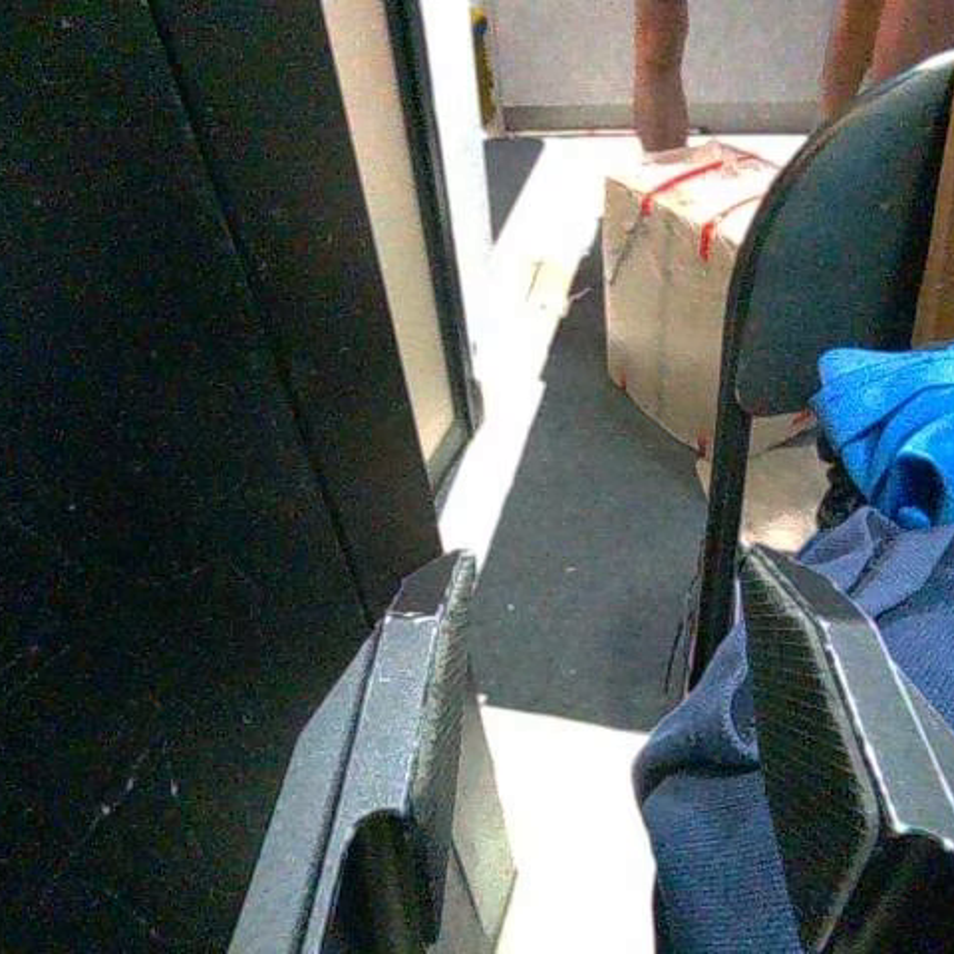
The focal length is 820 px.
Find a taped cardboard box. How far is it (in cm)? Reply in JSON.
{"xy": [678, 217], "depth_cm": 99.5}
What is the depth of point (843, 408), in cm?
25.6
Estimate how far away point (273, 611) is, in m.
0.266
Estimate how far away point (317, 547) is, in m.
0.297
